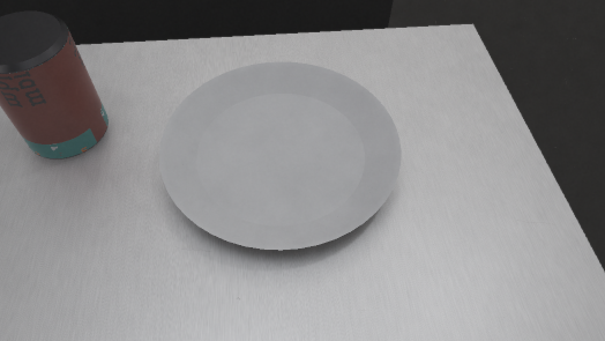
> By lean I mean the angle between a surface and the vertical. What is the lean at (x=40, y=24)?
~90 degrees.
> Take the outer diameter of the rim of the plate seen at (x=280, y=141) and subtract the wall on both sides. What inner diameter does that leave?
~0.208 metres.
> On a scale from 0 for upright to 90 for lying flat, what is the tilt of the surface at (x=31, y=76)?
~0 degrees.
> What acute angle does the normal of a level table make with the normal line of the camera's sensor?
~36 degrees.
